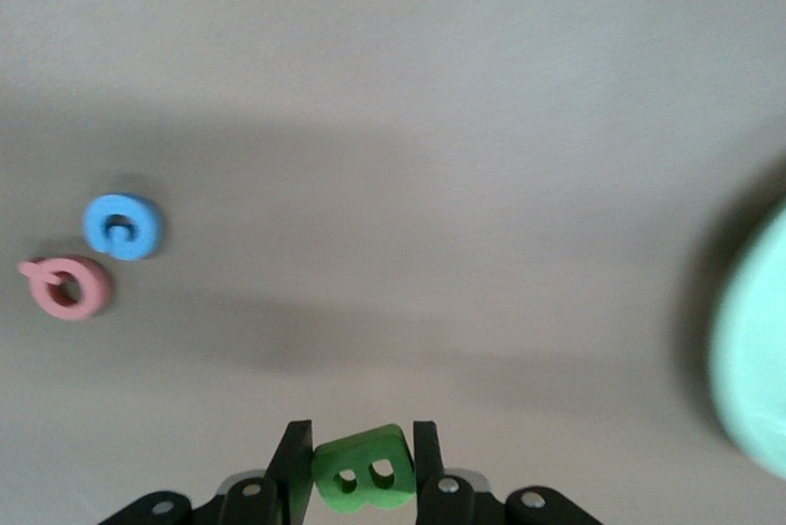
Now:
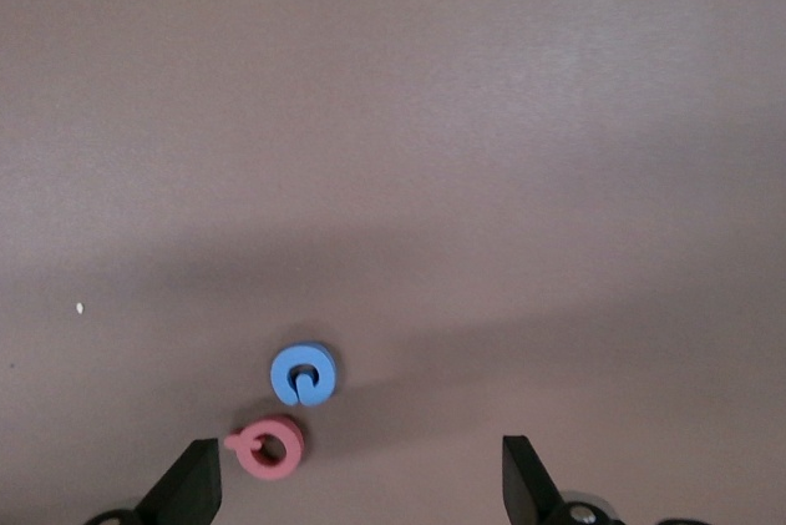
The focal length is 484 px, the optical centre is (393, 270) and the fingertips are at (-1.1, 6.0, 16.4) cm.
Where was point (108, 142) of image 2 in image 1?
out of view
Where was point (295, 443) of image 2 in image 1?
[96, 291]
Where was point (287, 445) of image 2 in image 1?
[86, 291]
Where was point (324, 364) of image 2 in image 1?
[147, 224]
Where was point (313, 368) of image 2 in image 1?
[133, 224]
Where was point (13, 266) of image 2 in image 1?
out of view
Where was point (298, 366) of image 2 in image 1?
[118, 217]
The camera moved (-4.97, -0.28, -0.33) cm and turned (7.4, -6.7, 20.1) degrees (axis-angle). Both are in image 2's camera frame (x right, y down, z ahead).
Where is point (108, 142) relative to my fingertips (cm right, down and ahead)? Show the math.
Same point in image 1: out of view, so can't triangulate
Estimated depth ≈ 22.2 cm
Right of the camera = (x - centre x) × depth / focal length = (108 - 393) × 22.2 / 484 = -13.1 cm
Down from the camera = (y - centre y) × depth / focal length = (142 - 270) × 22.2 / 484 = -5.9 cm
From the fingertips = (right, down, depth) - fingertips = (-13.1, -5.9, 22.2) - (-1.1, 6.0, 16.4) = (-12.0, -11.9, 5.8) cm
Between the fingers? no
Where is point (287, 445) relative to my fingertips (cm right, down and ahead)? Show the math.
Same point in image 1: (86, 291)
Lens distortion: small
Corrected for the turn = (86, 291) rotated by (-7.4, 6.7, -20.1) degrees = (187, 442)
Shift in x = 187 - 287 = -100 px
Pixels from centre = 187 - 393 = -206 px
Depth = (focal length × move right - pixels from centre × move ahead) / shift = (484 × (-4.97) - (-206) × (-0.33)) / (-100) = (-2405.48 - 67.98) / (-100) = -2473.46 / (-100) = 24.7 cm
Right of the camera = (x - centre x) × depth / focal length = (287 - 393) × 24.7 / 484 = -5.4 cm
Down from the camera = (y - centre y) × depth / focal length = (445 - 270) × 24.7 / 484 = 8.9 cm
From the fingertips = (right, down, depth) - fingertips = (-5.4, 8.9, 24.7) - (-1.1, 6.0, 16.4) = (-4.3, 2.9, 8.3) cm
Between the fingers? no
